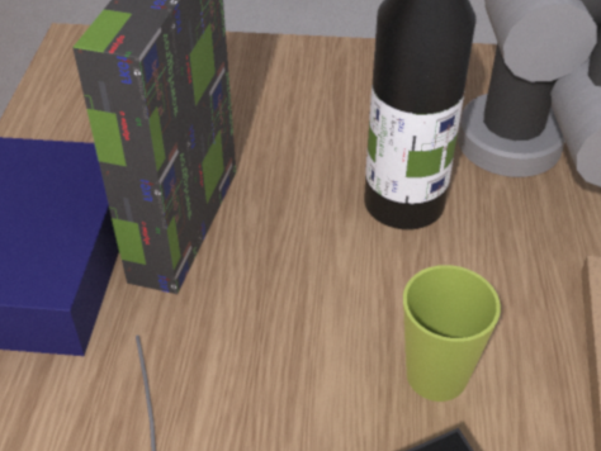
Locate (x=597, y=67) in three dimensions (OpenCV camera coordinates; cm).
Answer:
(28.9, -15.3, 81.1)

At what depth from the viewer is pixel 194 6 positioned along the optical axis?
2.331ft

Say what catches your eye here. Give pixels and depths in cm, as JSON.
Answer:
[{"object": "box", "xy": [161, 109], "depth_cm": 68.4}, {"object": "bottle", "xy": [417, 86], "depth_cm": 74.6}, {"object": "cup", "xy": [452, 316], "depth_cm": 74.0}]

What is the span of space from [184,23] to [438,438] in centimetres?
39.1

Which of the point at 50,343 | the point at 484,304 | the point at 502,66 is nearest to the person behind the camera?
the point at 484,304

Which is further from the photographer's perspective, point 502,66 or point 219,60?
point 502,66

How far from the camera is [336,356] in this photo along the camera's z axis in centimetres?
77.1

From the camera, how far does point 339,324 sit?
796 mm

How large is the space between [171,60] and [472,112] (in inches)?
16.13

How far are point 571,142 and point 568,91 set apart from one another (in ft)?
0.18

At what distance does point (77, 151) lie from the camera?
0.86 metres

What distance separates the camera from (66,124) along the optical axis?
39.38 inches

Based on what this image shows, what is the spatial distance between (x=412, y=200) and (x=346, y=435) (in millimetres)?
253

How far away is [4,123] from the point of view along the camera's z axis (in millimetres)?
1002

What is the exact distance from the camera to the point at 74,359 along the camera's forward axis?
0.77 meters

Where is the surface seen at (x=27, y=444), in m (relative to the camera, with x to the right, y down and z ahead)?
(-0.230, 0.184, 0.712)

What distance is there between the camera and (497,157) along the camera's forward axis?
3.010 ft
